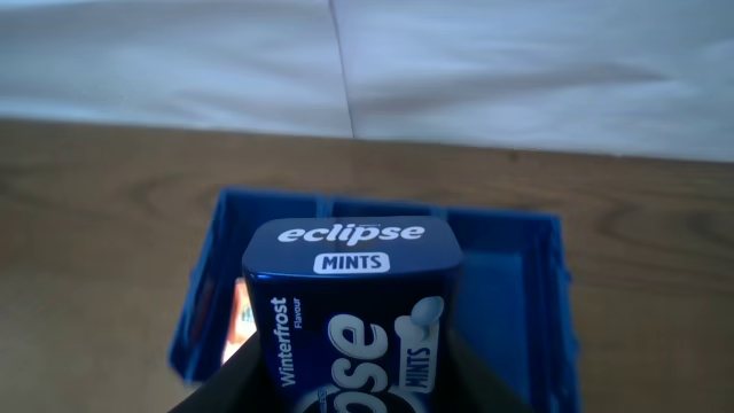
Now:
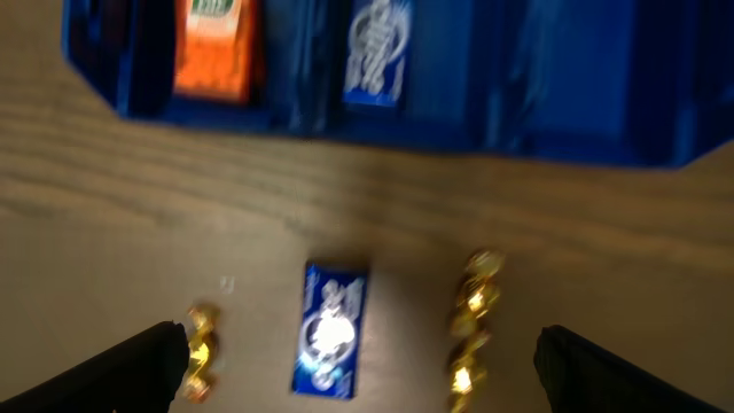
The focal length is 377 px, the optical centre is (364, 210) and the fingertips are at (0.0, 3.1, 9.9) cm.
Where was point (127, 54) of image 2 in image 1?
[198, 346]
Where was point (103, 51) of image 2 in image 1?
[186, 348]
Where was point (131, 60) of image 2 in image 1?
[199, 349]
